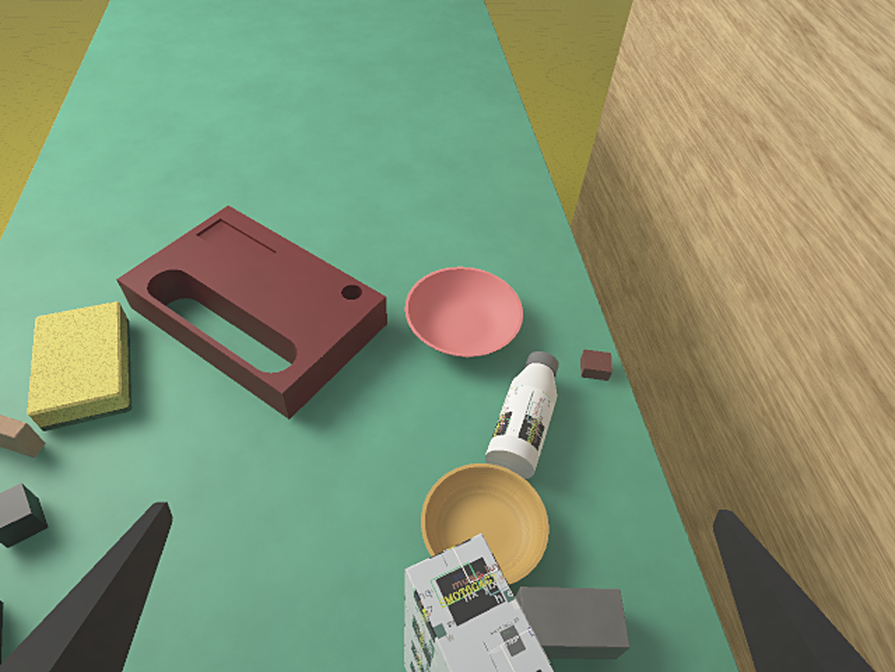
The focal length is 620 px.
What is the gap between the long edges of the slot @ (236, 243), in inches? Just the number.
1.3
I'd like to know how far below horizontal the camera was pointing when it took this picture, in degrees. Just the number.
51
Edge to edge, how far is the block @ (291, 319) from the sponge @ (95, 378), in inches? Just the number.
0.5
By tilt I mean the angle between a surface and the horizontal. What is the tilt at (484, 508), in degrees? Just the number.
0
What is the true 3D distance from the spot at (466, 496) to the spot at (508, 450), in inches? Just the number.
2.1
